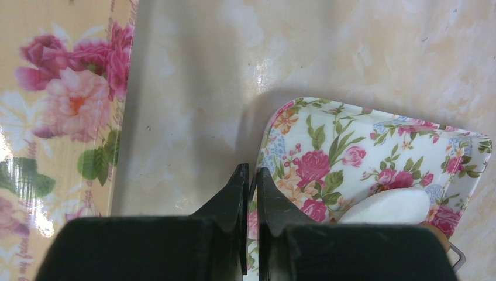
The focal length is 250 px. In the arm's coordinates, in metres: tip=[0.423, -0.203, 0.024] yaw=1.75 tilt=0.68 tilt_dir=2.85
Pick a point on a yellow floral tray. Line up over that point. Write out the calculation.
Yellow floral tray: pixel (66, 41)
Spot straight below the gripper: (249, 170)
Error right in the image: about -0.082 m
Error up in the image: about 0.071 m
Image right, in the arm's axes = (cos(yaw), sin(yaw)) = (cos(1.75), sin(1.75)) = (-0.178, 0.984)
Image up, in the arm's axes = (-sin(yaw), cos(yaw)) = (-0.984, -0.178)
Move = error right * image right + error up * image up = -0.082 * (-0.178, 0.984) + 0.071 * (-0.984, -0.178) = (-0.055, -0.093) m
Goal = tip + move = (0.423, -0.203) + (-0.055, -0.093) = (0.368, -0.296) m
Length of the move = sqrt((-0.055)^2 + (-0.093)^2) = 0.108 m
Already lined up (within 0.02 m)? 0.108 >= 0.02, so no
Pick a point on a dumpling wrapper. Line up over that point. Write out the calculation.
Dumpling wrapper: pixel (398, 206)
Spot straight below the gripper: (249, 170)
Error right in the image: about 0.121 m
Error up in the image: about -0.044 m
Image right, in the arm's axes = (cos(yaw), sin(yaw)) = (cos(1.75), sin(1.75)) = (-0.178, 0.984)
Image up, in the arm's axes = (-sin(yaw), cos(yaw)) = (-0.984, -0.178)
Move = error right * image right + error up * image up = 0.121 * (-0.178, 0.984) + (-0.044) * (-0.984, -0.178) = (0.022, 0.127) m
Goal = tip + move = (0.423, -0.203) + (0.022, 0.127) = (0.445, -0.076) m
Length of the move = sqrt(0.022^2 + 0.127^2) = 0.129 m
Already lined up (within 0.02 m)? 0.129 >= 0.02, so no
